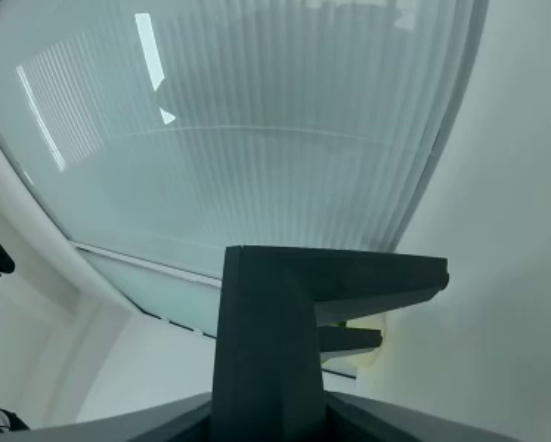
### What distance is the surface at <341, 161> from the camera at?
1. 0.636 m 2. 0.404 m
2

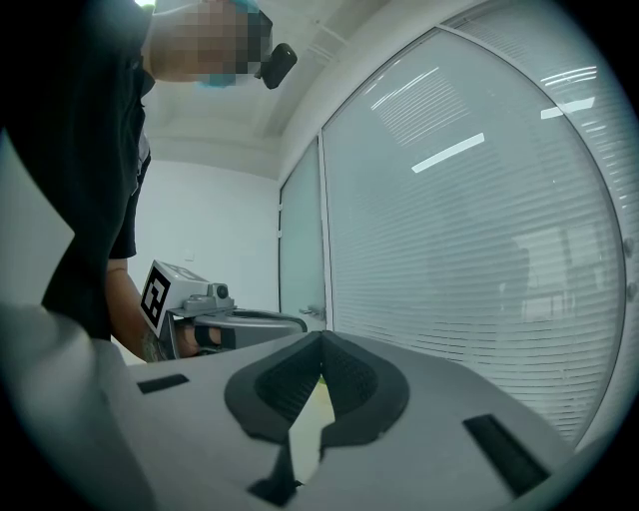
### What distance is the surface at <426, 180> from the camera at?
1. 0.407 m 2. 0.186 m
1

